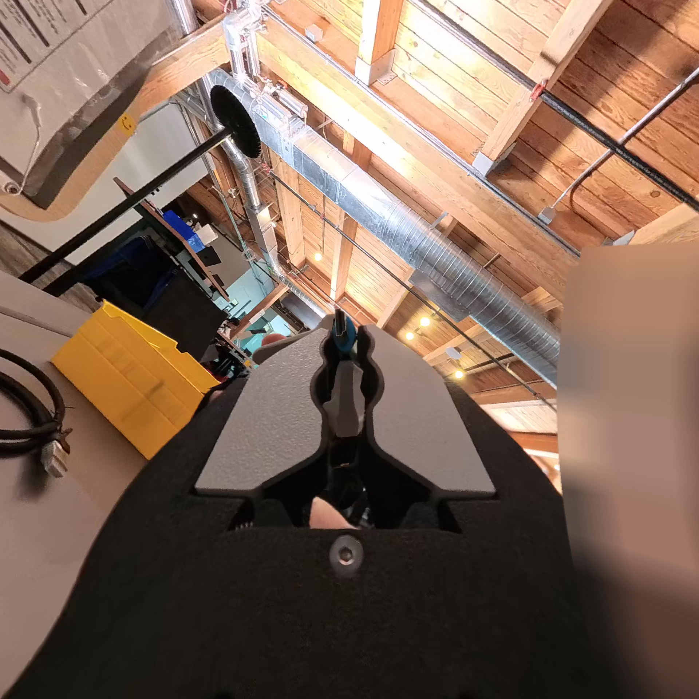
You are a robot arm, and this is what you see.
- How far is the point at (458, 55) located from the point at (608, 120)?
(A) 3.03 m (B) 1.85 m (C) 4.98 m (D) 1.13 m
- (D)
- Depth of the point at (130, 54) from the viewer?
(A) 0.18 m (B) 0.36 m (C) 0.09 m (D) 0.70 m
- (B)
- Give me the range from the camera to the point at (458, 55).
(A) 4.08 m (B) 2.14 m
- (B)
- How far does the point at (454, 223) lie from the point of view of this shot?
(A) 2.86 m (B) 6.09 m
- (A)
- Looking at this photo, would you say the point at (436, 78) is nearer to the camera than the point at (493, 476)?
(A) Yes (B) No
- (B)
